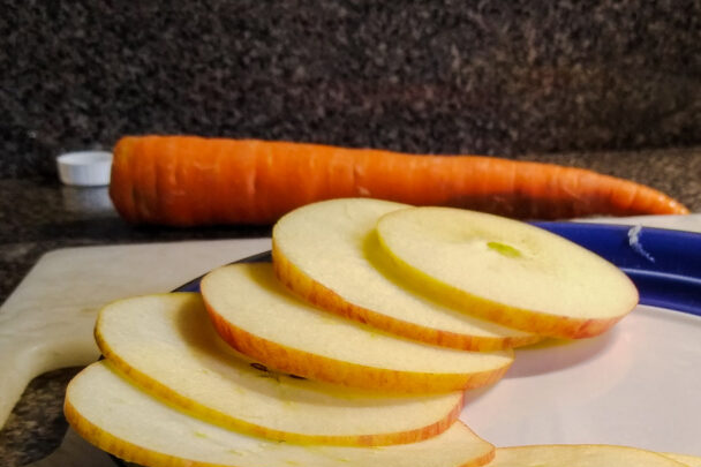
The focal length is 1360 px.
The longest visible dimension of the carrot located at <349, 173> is 0.21 metres.
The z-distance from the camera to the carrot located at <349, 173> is 0.49 metres.
